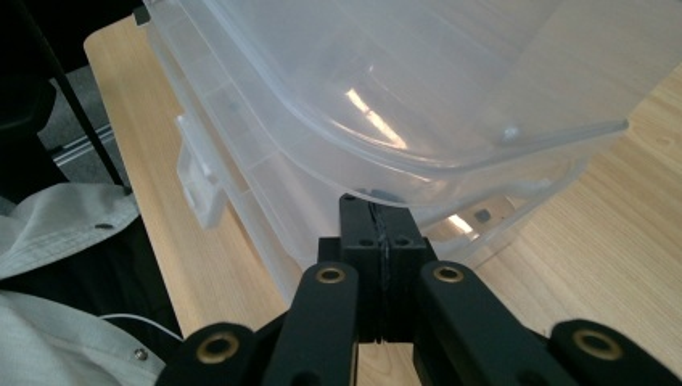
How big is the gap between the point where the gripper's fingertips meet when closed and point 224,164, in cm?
14.3

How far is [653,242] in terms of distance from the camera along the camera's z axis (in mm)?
254

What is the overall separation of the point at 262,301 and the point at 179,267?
0.275 ft

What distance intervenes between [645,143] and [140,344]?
446mm

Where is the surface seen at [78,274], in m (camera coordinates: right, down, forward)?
(-0.213, 0.065, 0.281)

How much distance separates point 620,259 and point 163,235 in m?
0.37

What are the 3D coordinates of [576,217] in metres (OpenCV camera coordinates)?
(0.185, 0.019, 0.271)

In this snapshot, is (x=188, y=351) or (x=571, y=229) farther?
(x=571, y=229)

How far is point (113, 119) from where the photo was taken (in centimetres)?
40.4

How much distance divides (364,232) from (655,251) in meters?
0.28

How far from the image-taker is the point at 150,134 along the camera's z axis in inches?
15.13

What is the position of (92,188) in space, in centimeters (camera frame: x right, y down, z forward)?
(-30.5, -0.6, 42.8)

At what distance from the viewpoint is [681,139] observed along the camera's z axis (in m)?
0.29

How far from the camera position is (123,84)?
432mm

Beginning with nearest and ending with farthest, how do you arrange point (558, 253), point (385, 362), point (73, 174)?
point (385, 362), point (558, 253), point (73, 174)

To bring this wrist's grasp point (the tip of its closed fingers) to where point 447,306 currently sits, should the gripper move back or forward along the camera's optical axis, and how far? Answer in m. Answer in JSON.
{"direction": "back", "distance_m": 0.051}

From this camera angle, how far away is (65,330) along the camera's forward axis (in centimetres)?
24.6

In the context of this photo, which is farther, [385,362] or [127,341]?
[127,341]

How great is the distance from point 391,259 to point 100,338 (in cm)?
27.3

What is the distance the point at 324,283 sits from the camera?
69 millimetres

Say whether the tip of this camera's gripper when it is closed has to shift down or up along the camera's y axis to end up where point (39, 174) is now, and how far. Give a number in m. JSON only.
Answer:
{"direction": "up", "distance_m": 0.032}

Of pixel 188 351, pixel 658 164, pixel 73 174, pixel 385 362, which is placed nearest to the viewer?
pixel 188 351

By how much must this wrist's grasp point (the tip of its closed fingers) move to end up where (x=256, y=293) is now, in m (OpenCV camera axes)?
(-0.075, 0.070, 0.163)

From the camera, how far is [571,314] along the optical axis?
0.779 ft

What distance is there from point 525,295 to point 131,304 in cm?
31.3

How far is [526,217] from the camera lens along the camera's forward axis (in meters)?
0.26
